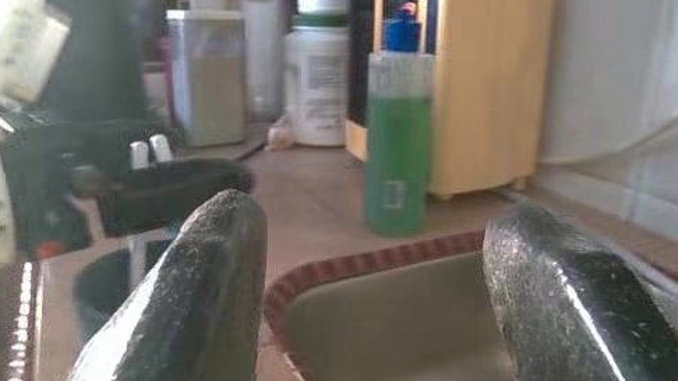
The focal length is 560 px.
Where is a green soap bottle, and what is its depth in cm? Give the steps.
Location: (401, 73)
Endpoints: (367, 122), (430, 124)
Span in pixels = √((430 − 367)² + (124 − 122)²) = 63 px
Physical span ≈ 5.7 cm
Depth = focal length × physical span ÷ span in pixels = 560 × 5.7 ÷ 63 = 50.7 cm
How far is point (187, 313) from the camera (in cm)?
6.4
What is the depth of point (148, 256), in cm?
28.0
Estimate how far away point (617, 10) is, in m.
0.57
